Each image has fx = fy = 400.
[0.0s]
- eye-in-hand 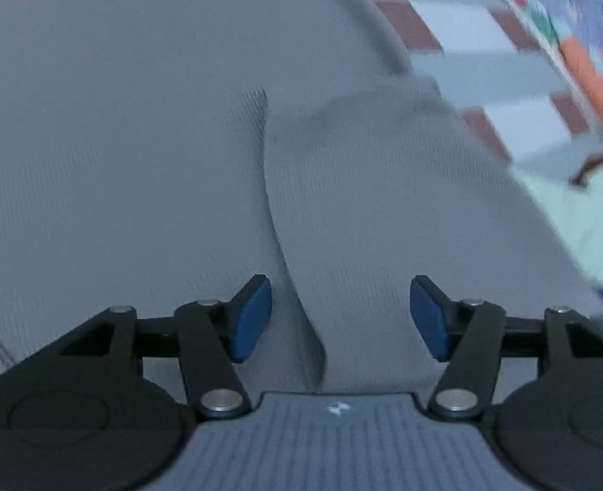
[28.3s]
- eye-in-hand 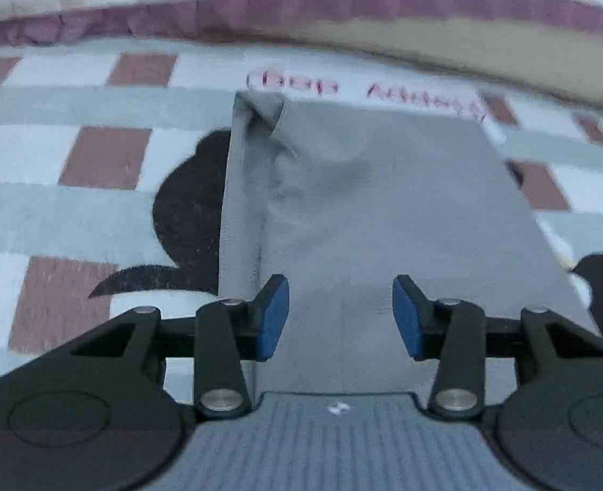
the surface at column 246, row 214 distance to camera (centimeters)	26
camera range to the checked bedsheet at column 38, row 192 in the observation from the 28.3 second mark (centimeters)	26
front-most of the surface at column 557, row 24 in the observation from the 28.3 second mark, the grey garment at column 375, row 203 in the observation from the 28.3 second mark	grey garment at column 375, row 203 in the observation from the 28.3 second mark
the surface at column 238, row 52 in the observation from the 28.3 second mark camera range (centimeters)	40
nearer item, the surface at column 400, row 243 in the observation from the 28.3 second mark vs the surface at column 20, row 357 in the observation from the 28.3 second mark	surface at column 20, row 357 in the observation from the 28.3 second mark
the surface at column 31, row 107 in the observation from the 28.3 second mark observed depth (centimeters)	31
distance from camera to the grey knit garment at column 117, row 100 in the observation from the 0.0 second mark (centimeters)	20
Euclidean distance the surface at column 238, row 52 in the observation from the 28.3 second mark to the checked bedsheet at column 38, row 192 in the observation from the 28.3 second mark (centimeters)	26
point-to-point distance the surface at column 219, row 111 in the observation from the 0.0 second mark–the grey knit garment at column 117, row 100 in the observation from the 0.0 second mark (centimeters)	6
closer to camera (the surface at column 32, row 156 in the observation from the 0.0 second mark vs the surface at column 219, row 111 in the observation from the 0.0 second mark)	surface at column 32, row 156 in the observation from the 0.0 second mark
